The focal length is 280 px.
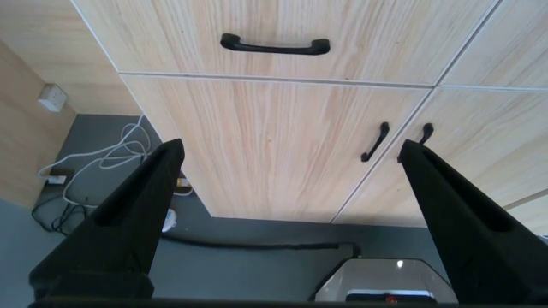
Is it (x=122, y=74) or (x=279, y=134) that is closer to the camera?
(x=122, y=74)

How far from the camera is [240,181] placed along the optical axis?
0.721 metres

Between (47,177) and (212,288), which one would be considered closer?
(212,288)

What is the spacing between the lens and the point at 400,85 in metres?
0.396

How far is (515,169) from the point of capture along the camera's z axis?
24.31 inches

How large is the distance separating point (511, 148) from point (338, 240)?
635 millimetres

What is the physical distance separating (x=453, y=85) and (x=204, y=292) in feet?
3.030

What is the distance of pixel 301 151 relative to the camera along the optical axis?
0.572m

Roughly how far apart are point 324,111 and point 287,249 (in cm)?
70.0

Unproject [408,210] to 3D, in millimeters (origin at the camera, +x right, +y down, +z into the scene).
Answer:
(406, 169, 879)

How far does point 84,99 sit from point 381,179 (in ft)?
3.842

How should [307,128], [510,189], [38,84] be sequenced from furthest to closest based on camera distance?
[38,84]
[510,189]
[307,128]

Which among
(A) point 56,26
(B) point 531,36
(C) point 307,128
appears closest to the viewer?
(B) point 531,36

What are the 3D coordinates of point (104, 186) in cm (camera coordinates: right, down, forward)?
(-66.5, 12.3, 110.0)

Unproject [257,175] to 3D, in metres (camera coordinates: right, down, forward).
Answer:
(-0.046, 0.049, 0.684)

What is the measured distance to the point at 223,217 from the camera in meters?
1.006

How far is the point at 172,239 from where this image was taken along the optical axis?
3.359ft

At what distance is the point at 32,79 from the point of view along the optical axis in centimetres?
103.6

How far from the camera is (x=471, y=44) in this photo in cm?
33.1

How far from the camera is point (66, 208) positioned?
1.063 metres

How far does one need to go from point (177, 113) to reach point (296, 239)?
0.718 m

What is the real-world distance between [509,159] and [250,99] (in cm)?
53.2

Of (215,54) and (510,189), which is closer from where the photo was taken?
(215,54)
